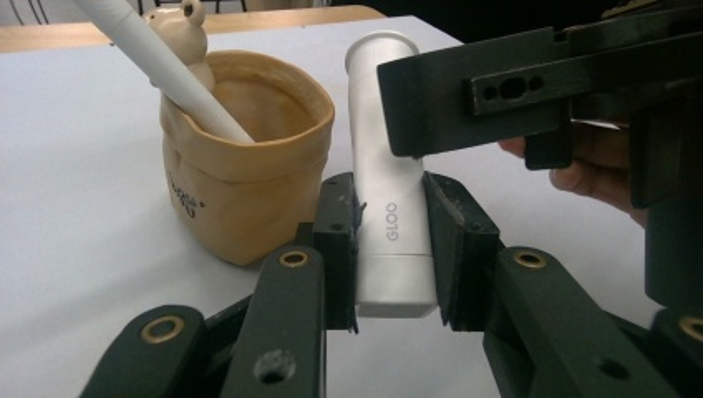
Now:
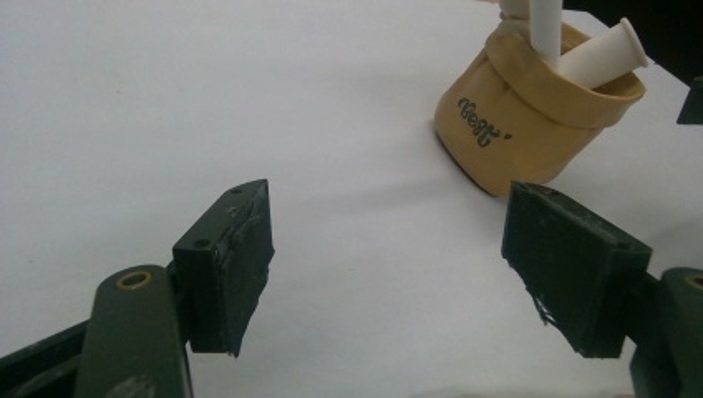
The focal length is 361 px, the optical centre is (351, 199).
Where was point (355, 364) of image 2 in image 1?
out of view
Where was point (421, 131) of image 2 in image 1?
[159, 205]
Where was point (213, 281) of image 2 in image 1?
on the gripper
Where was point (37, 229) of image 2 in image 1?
out of view
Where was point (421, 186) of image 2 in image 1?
[139, 278]
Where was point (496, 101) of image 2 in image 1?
[178, 168]
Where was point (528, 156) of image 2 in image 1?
[232, 220]
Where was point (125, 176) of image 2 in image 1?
out of view
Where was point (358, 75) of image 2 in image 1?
[94, 153]
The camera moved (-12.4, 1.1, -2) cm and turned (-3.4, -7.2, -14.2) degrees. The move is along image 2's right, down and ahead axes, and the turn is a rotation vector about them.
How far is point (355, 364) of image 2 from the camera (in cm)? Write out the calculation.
Same point in image 1: out of view, so can't triangulate
Estimated depth ≈ 13.4 cm
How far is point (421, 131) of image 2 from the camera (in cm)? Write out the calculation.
Same point in image 1: (159, 205)
Lens distortion: small
Corrected for the turn = (159, 205) rotated by (3.4, 7.2, 14.2) degrees = (219, 145)
Shift in x = 219 − 421 = -202 px
Pixels from centre = 219 − 351 = -132 px
Depth = (focal length × move right − pixels from centre × move ahead) ÷ shift = (361 × (-12.4) − (-132) × (-2)) ÷ (-202) = (-4476.4 − 264) ÷ (-202) = -4740.4 ÷ (-202) = 23.5 cm
